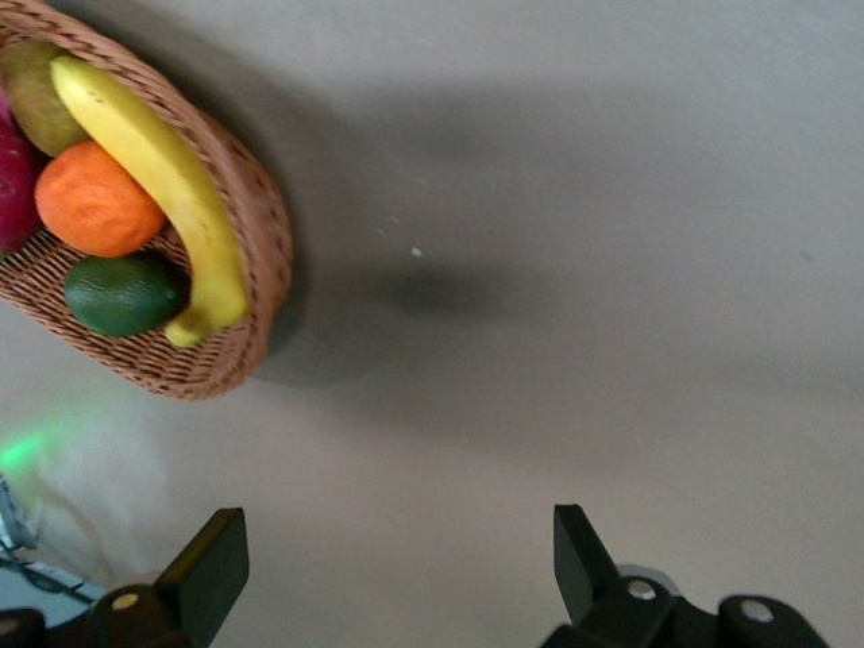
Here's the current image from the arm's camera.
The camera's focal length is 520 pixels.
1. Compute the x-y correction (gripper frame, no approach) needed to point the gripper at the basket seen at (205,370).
15.7 centimeters left; 0.1 centimeters up.
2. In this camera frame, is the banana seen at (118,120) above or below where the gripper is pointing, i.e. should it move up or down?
Up.
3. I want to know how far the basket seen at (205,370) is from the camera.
38.6 centimeters.
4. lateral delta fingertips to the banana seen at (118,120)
17.7 centimeters left.
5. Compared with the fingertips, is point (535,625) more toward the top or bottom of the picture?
Bottom.
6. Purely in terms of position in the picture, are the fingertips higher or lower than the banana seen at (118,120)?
Lower.
